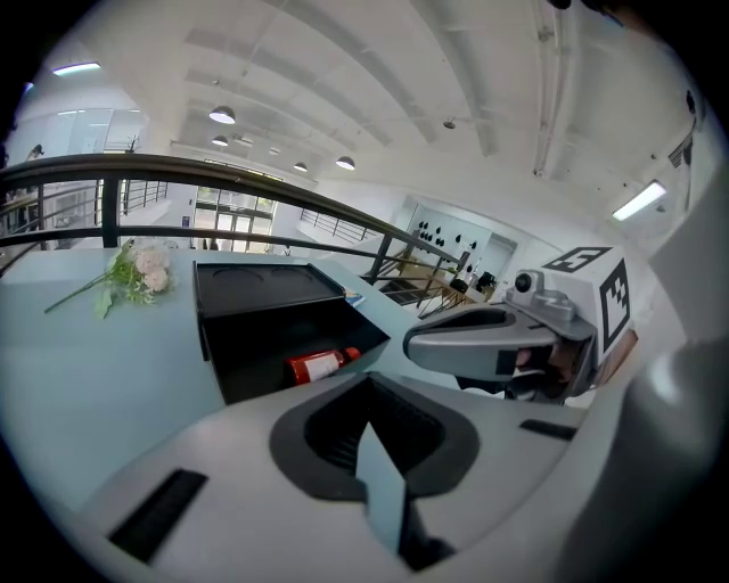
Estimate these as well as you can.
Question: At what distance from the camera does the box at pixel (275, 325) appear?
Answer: 23.3cm

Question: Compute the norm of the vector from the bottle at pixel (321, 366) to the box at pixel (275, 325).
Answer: 10.1cm

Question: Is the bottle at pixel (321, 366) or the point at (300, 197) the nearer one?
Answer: the bottle at pixel (321, 366)

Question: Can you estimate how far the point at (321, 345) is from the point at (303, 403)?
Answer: 23.8cm

